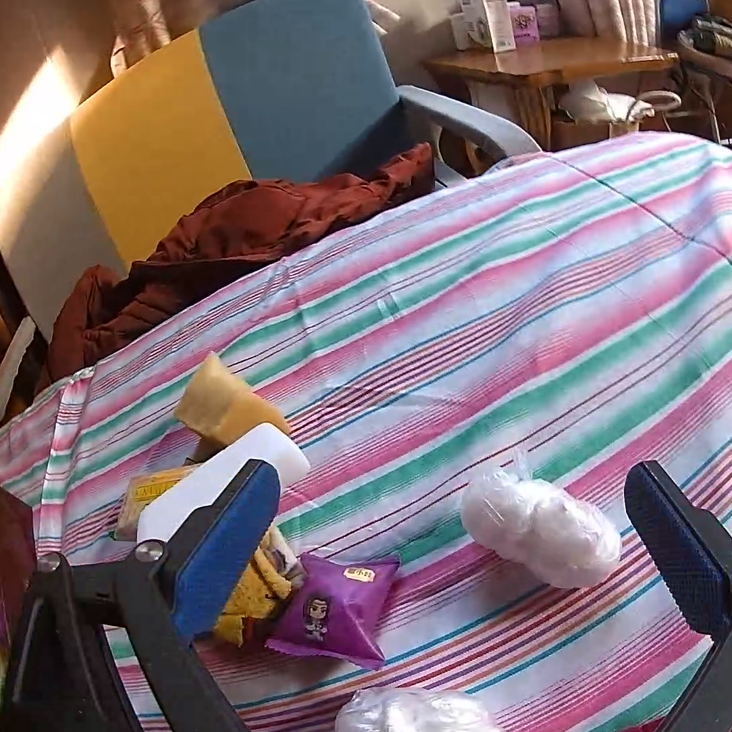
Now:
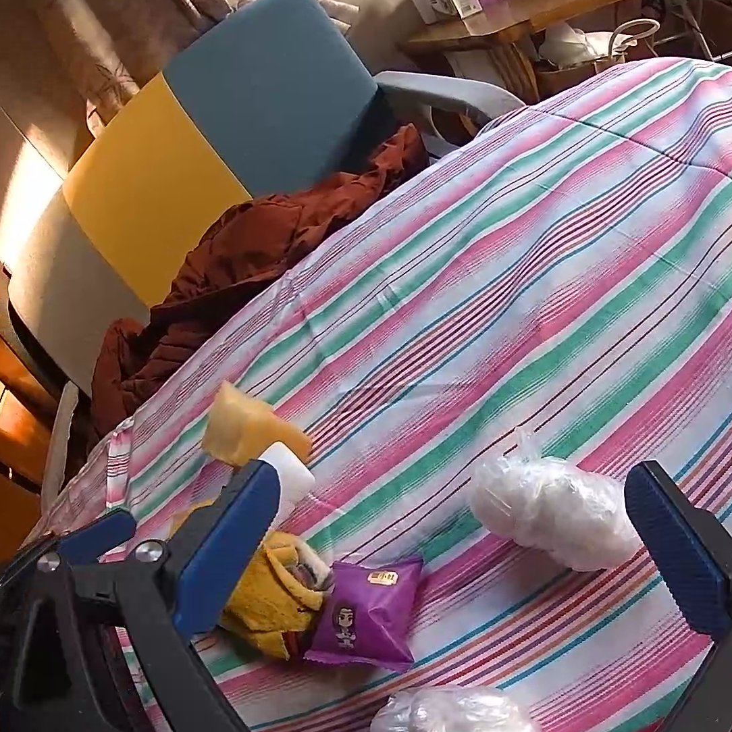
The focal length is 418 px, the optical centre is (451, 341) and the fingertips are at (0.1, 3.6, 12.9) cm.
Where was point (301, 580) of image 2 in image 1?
[275, 566]
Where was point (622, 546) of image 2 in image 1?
[600, 567]
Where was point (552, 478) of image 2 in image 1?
[546, 497]
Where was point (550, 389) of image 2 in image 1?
[539, 420]
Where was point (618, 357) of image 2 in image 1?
[606, 401]
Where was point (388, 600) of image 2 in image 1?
[363, 597]
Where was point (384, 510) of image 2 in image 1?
[360, 509]
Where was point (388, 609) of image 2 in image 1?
[363, 605]
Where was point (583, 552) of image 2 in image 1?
[563, 569]
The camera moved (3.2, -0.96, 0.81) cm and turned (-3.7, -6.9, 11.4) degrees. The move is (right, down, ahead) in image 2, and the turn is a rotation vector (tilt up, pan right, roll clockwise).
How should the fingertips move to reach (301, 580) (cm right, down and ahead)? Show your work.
Match in image 1: (275, 566)
Lens distortion: too large to triangulate
Depth ~ 17.5 cm
Right of the camera ~ -7.5 cm
Down from the camera ~ 12.0 cm
Offset = (right, down, depth) - fingertips = (-7.5, 12.0, 17.5) - (0.1, 3.6, 12.9) = (-7.6, 8.4, 4.6) cm
Is that point where the fingertips would close? no
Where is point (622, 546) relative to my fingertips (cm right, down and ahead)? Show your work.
Match in image 1: (600, 567)
Lens distortion: too large to triangulate
Depth ~ 13.9 cm
Right of the camera ~ 6.7 cm
Down from the camera ~ 8.0 cm
Offset = (right, down, depth) - fingertips = (6.7, 8.0, 13.9) - (0.1, 3.6, 12.9) = (6.6, 4.4, 1.0) cm
Is that point where the fingertips would close? no
